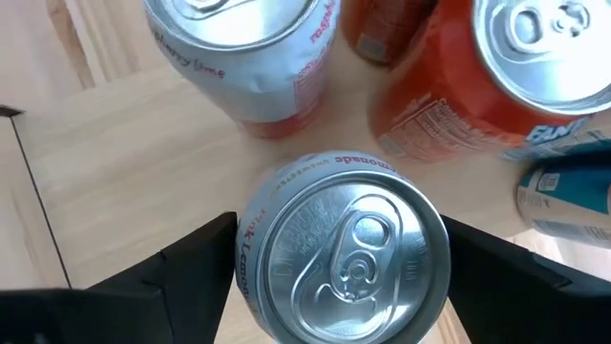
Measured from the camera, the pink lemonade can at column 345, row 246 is 8.1cm away.
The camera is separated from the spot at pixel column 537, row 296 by 6.1cm.
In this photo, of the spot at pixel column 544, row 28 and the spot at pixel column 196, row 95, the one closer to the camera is the spot at pixel column 544, row 28.
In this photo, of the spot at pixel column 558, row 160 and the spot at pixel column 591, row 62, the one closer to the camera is the spot at pixel column 591, row 62.
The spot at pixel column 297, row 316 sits 8.1cm from the camera.
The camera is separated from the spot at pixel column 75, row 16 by 25.2cm.
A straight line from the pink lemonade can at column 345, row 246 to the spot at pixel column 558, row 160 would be 17.4cm long.
